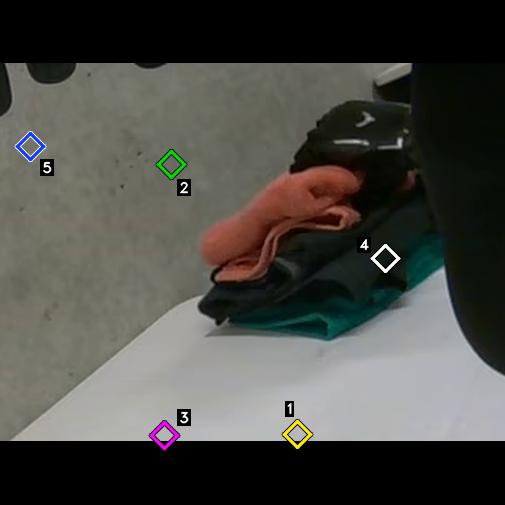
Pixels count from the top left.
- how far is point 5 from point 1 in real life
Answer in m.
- 0.582 m
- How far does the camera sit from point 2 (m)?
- 1.058 m
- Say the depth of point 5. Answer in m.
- 0.838 m
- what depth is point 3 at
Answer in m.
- 0.552 m
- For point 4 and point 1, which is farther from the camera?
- Point 4
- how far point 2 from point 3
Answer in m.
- 0.602 m
